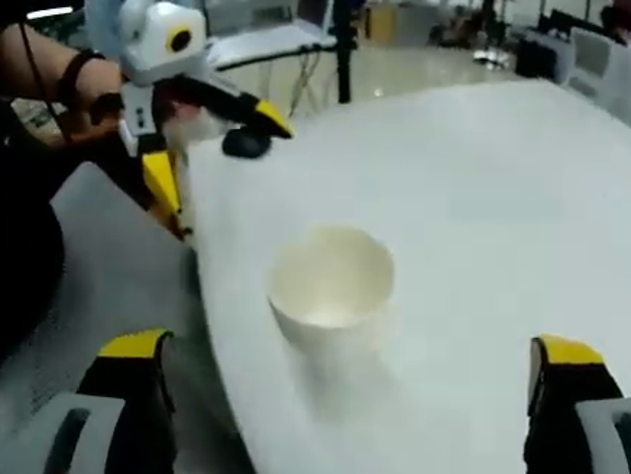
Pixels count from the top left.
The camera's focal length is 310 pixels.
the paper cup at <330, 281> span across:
2.6 inches
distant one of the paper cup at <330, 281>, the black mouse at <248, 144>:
the black mouse
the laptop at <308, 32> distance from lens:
23.9 inches
